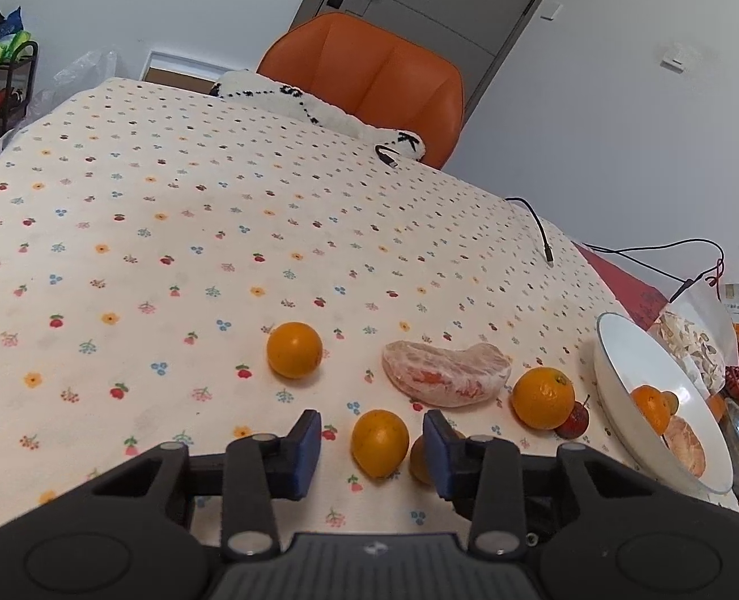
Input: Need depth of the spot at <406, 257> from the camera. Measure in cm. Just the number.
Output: 33.0
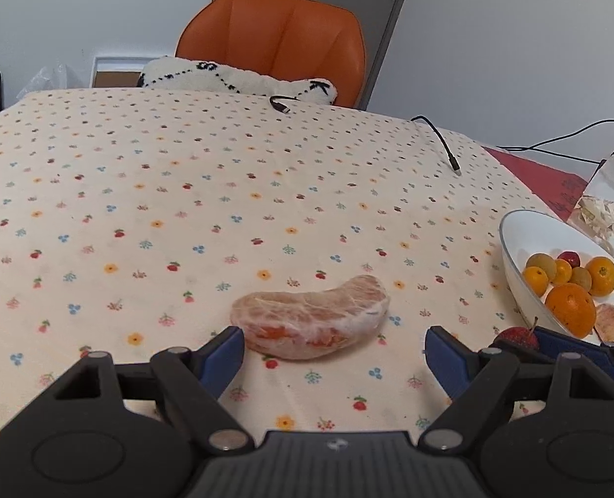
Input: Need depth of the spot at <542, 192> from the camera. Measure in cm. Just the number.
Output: 50.5
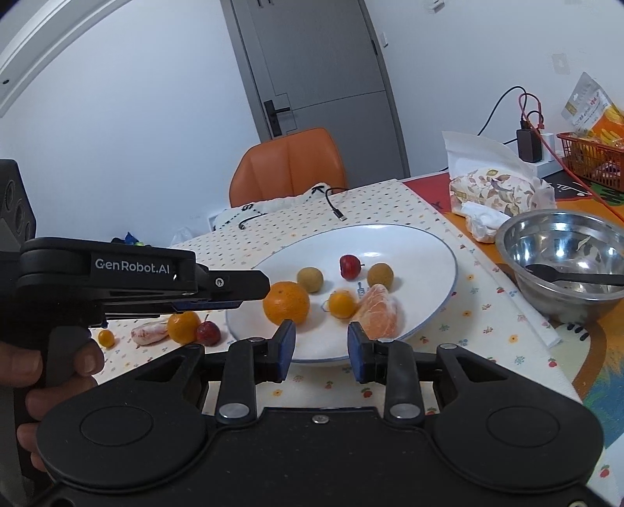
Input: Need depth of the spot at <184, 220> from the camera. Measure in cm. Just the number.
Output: 186.6
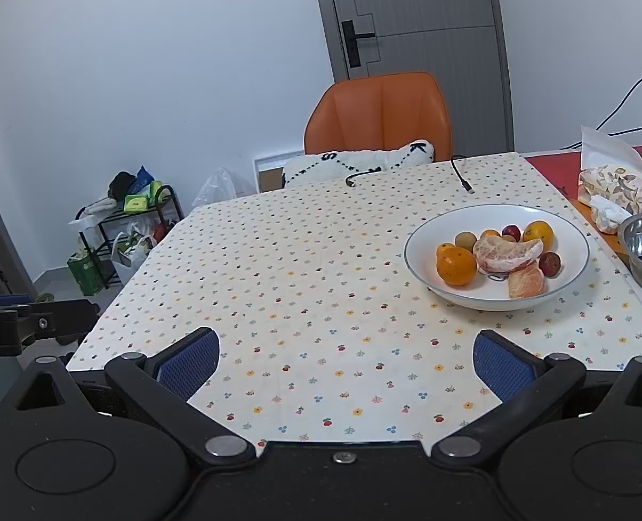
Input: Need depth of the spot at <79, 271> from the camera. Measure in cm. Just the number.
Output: 221.2
